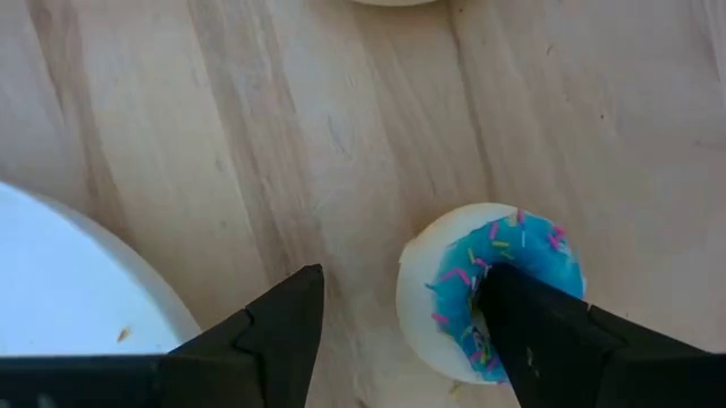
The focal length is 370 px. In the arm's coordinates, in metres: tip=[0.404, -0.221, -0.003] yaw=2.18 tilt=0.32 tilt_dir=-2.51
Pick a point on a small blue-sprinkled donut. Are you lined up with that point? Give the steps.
Small blue-sprinkled donut: at (498, 245)
Spot straight below the gripper: (399, 272)
Error right in the image: about 0.025 m
Error up in the image: about 0.009 m
Image right, in the arm's axes = (cos(yaw), sin(yaw)) = (cos(2.18), sin(2.18)) = (-0.572, 0.820)
Image up, in the arm's axes = (-sin(yaw), cos(yaw)) = (-0.820, -0.572)
Move = error right * image right + error up * image up = 0.025 * (-0.572, 0.820) + 0.009 * (-0.820, -0.572) = (-0.022, 0.015) m
Goal = tip + move = (0.404, -0.221) + (-0.022, 0.015) = (0.382, -0.206) m
Distance to move = sqrt((-0.022)^2 + 0.015^2) = 0.027 m
Lined up (within 0.02 m)? 0.027 >= 0.02, so no
